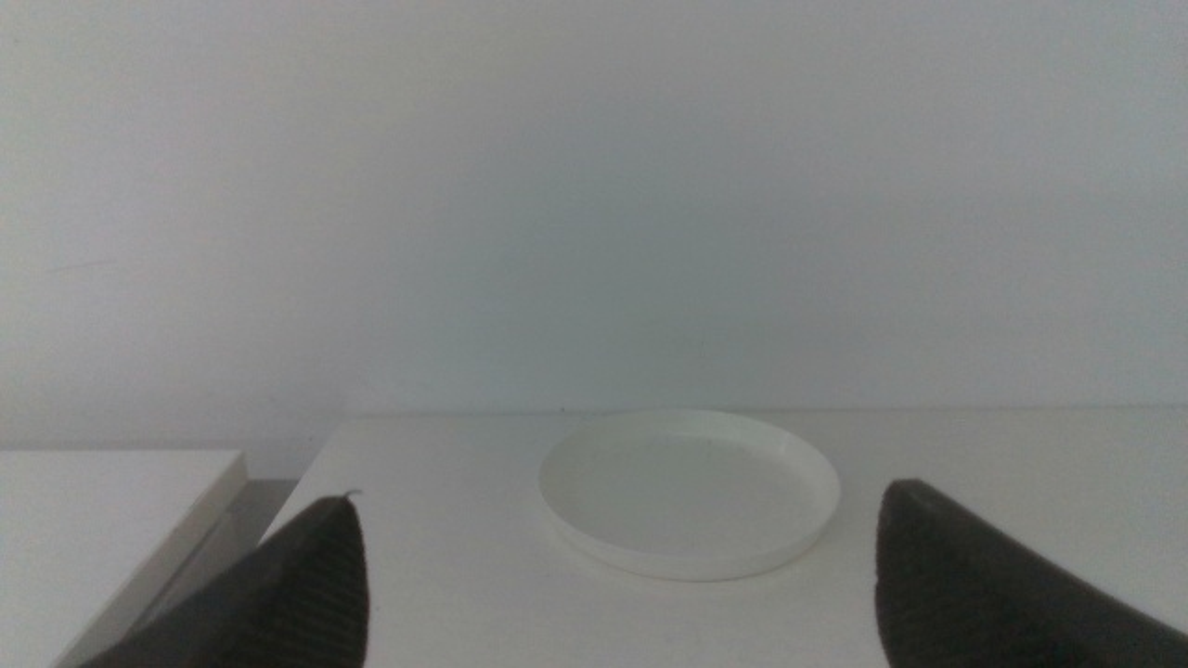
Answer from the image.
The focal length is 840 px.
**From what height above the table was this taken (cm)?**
28

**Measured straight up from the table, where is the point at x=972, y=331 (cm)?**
6

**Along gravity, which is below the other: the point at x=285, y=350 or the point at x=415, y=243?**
point at x=285, y=350

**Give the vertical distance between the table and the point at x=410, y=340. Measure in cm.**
6

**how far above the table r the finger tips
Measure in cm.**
21

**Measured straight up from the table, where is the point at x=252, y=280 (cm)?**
11

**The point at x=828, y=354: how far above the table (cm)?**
4

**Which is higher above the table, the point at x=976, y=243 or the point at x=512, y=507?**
point at x=976, y=243

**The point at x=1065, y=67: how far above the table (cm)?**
25

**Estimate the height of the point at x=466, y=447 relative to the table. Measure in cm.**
0

